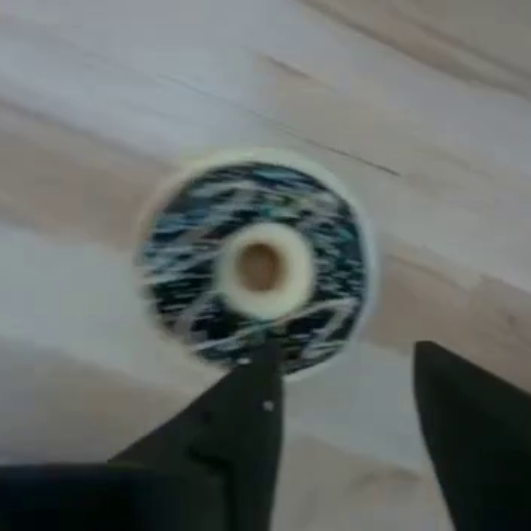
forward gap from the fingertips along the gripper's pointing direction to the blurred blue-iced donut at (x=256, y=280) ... 6 centimetres
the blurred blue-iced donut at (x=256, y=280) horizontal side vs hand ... left
